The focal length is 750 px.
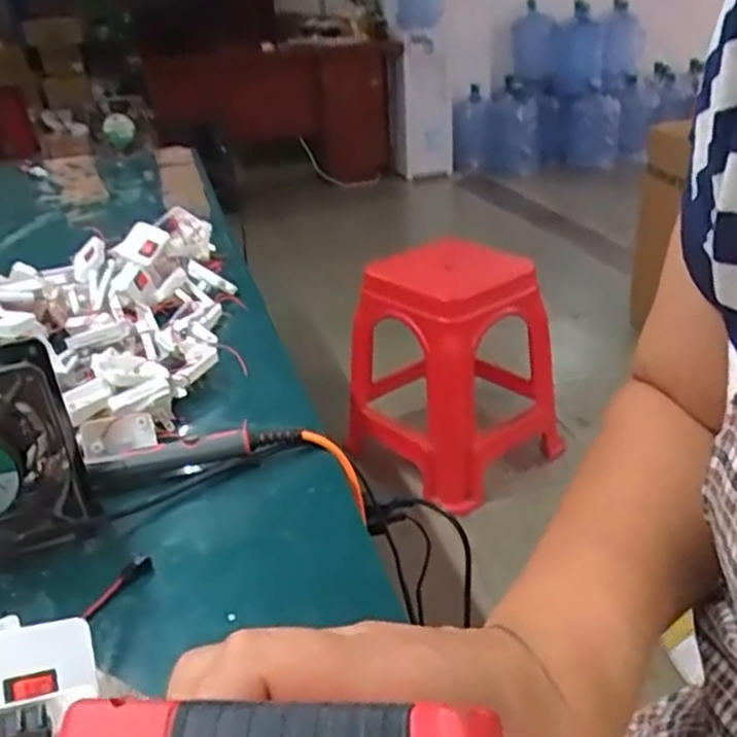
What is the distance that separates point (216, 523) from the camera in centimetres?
45.9

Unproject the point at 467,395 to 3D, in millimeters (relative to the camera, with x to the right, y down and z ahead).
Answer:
(201, 55, 1513)

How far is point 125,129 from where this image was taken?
57.17 inches

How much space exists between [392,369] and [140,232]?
3.470 ft

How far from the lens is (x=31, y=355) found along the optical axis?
0.433 m

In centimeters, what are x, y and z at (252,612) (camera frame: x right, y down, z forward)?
(-6.0, 12.8, 39.0)

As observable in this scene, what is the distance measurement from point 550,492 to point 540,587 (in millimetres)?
1467

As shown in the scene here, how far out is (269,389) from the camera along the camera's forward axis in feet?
1.996

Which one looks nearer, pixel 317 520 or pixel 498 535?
pixel 317 520

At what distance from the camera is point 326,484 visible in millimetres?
494

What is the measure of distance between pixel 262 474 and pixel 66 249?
806mm

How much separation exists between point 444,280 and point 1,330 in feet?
3.463

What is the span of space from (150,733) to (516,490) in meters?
1.547

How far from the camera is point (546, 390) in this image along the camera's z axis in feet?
5.401

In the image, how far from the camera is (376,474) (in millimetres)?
1794

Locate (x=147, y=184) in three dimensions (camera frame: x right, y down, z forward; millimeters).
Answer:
(-412, -343, 1395)

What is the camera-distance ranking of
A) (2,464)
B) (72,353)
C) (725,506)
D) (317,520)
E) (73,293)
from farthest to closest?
1. (73,293)
2. (72,353)
3. (317,520)
4. (2,464)
5. (725,506)

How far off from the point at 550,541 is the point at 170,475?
284 millimetres

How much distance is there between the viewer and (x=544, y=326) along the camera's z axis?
159.9 centimetres

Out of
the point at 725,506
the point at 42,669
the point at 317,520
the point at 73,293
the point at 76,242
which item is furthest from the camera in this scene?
the point at 76,242

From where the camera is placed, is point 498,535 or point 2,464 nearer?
point 2,464

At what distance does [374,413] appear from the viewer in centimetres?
179.0

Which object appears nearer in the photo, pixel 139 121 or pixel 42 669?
pixel 42 669
